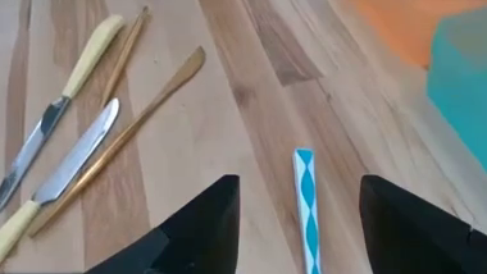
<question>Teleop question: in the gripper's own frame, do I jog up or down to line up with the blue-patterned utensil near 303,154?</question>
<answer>down</answer>
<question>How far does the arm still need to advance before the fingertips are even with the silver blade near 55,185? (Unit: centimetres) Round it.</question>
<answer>18 centimetres</answer>
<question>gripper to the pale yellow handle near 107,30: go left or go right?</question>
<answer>left</answer>
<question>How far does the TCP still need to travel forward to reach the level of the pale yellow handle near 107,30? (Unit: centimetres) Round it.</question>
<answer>32 centimetres</answer>
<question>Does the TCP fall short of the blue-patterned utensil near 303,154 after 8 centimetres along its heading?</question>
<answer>yes</answer>
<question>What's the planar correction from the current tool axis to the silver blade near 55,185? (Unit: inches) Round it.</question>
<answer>7 inches left; 4 inches down</answer>
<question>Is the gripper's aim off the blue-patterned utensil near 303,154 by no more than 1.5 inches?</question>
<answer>no</answer>
